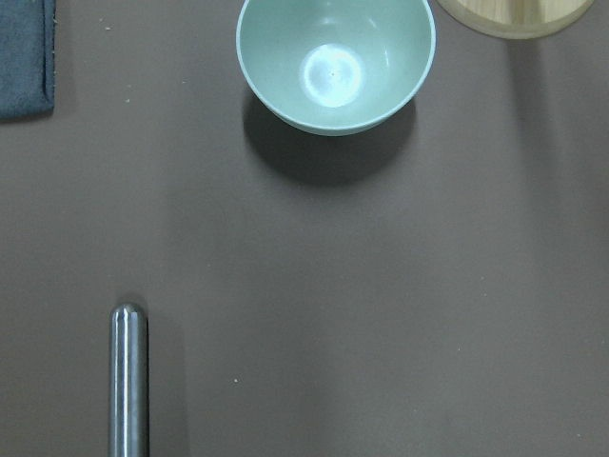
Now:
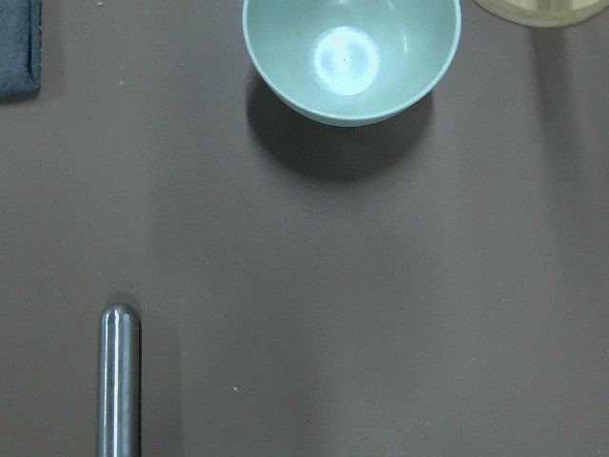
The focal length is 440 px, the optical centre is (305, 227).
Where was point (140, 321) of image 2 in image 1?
[147, 319]
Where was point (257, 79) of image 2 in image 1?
[251, 95]
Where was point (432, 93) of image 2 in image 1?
[413, 103]
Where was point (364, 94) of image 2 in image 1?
[351, 106]
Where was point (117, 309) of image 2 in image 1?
[126, 308]
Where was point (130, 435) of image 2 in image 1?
[139, 424]
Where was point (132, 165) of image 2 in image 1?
[139, 175]
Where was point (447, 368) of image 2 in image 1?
[433, 359]
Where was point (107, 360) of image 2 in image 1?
[117, 354]
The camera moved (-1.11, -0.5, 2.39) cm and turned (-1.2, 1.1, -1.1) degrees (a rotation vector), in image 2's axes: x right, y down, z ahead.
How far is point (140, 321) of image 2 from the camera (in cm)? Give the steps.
Match in image 1: (147, 319)
Lens distortion: small
Without the rotation = (147, 319) rotated by (1.2, -1.1, 1.1) degrees = (136, 307)
Disparity in y = 307 − 321 = -14 px
Pixels from centre = 307 − 227 = 80 px
Depth = (focal length × move down − pixels from centre × move ahead) / disparity = (440 × (-0.5) − 80 × 2.39) / (-14) = (-220 − 191.2) / (-14) = -411.2 / (-14) = 29.4 cm
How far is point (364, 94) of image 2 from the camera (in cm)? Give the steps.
Match in image 1: (351, 106)
Lens distortion: small
Without the rotation = (351, 106) rotated by (1.2, -1.1, 1.1) degrees = (345, 97)
Disparity in x = 345 − 364 = -19 px
Pixels from centre = 345 − 305 = 40 px
Depth = (focal length × move right − pixels from centre × move ahead) / disparity = (440 × (-1.11) − 40 × 2.39) / (-19) = (-488.4 − 95.6) / (-19) = -584 / (-19) = 30.7 cm
